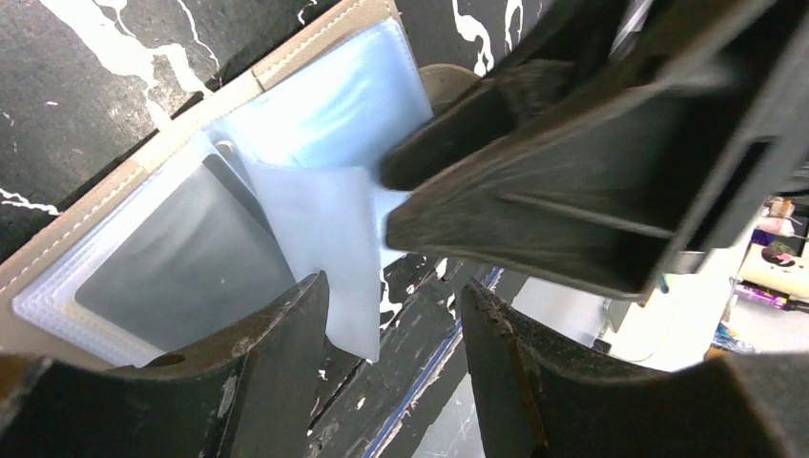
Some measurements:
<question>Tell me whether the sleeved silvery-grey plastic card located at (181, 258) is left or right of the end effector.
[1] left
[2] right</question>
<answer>1</answer>
